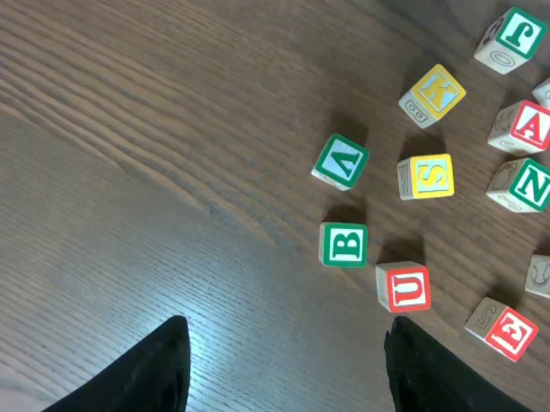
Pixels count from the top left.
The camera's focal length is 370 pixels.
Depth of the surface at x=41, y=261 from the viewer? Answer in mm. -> 291mm
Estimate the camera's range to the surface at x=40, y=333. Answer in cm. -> 29.0cm
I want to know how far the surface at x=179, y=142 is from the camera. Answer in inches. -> 11.5in
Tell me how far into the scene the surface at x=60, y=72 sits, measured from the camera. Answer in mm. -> 294mm
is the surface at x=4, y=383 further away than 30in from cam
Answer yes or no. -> No
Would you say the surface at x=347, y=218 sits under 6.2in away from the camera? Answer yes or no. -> No
